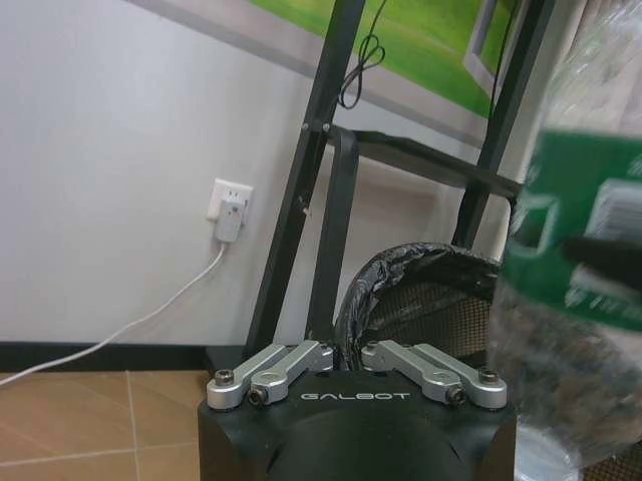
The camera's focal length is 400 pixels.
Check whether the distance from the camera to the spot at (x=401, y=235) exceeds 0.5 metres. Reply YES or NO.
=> YES
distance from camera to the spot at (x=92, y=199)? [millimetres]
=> 709 millimetres
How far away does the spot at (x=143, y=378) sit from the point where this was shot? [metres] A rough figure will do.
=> 0.81 metres
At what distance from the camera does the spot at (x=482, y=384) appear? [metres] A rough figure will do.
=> 0.14 metres
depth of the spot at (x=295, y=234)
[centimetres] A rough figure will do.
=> 76 centimetres
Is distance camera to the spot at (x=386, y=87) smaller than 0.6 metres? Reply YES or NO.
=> NO
